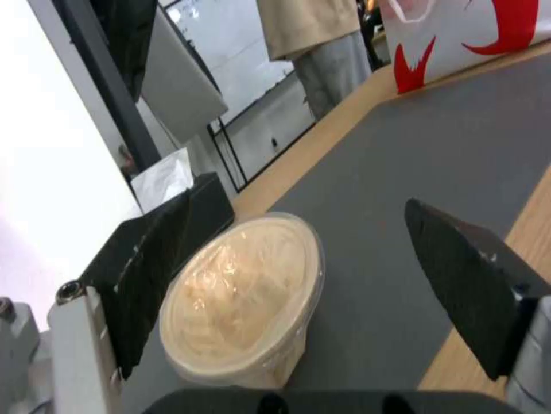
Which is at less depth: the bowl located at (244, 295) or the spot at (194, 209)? The bowl located at (244, 295).
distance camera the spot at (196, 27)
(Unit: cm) Approx. 283.6 centimeters.
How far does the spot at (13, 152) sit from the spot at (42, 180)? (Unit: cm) Approx. 6.1 centimeters.
